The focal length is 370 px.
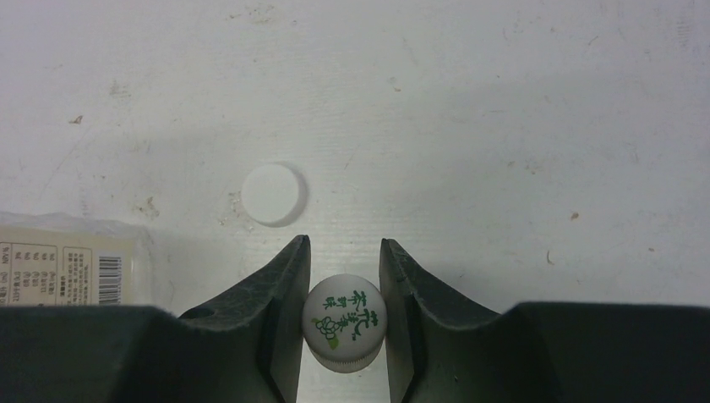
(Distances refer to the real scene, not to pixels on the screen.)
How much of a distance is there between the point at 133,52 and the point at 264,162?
0.145 m

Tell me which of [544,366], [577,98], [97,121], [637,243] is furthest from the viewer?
[97,121]

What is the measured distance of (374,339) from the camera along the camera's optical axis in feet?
0.375

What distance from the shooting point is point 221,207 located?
0.241 m

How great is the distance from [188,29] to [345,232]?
19.8cm

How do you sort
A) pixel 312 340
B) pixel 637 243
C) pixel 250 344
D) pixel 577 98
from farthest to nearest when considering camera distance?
pixel 577 98 > pixel 637 243 > pixel 312 340 > pixel 250 344

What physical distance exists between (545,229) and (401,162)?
9.3cm

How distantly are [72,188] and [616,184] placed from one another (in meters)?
0.359

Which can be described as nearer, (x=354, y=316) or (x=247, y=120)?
(x=354, y=316)

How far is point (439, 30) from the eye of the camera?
24.7 centimetres

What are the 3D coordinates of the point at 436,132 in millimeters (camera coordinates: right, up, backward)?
(52, 44, -233)

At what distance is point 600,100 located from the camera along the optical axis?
0.223 m

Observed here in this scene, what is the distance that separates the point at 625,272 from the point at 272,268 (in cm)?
19.9

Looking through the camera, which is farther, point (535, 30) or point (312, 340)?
point (535, 30)

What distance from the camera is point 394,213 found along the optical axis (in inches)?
8.89

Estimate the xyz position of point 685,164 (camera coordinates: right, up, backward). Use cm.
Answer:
(19.0, 2.1, -21.0)

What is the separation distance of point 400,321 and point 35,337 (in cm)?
7.9

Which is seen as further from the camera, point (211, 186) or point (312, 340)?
point (211, 186)

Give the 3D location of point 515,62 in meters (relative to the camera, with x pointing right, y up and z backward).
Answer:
(0.103, 0.090, -0.236)

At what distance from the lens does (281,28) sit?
0.264m

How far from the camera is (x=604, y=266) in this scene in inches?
8.05

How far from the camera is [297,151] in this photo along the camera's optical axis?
0.795ft

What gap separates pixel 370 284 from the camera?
4.92 inches
